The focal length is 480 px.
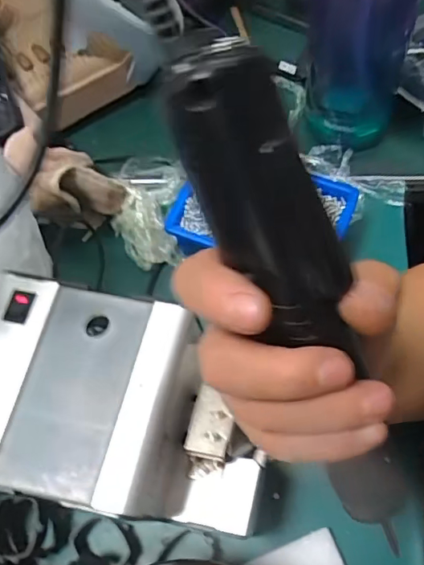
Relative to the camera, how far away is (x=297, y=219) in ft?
0.514

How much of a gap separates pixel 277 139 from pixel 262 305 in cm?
4.9

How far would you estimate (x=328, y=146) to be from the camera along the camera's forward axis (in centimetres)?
50.2

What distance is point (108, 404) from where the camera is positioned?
267mm

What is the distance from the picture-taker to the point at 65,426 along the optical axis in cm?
26.4

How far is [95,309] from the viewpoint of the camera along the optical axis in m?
0.298

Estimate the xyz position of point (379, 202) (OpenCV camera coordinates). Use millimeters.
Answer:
(164, -76, 470)

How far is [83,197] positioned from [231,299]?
330mm

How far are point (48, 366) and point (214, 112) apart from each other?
0.191 metres

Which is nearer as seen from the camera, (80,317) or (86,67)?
(80,317)

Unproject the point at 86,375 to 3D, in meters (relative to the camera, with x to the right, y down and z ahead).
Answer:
(-0.070, 0.054, 0.277)

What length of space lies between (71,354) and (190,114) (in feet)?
0.590

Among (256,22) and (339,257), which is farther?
(256,22)

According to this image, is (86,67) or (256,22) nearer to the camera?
(86,67)

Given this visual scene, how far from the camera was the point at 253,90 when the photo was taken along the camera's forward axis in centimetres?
14.7

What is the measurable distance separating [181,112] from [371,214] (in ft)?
1.187

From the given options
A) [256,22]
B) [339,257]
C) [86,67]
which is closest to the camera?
[339,257]

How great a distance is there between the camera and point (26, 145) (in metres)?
0.456

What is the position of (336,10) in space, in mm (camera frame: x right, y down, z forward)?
(105, -218, 429)

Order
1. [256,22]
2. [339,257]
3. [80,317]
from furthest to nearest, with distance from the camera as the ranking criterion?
[256,22] > [80,317] > [339,257]

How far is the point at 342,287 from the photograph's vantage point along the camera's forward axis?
0.522ft

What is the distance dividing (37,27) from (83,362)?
1.406 ft

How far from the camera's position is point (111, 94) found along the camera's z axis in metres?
0.547
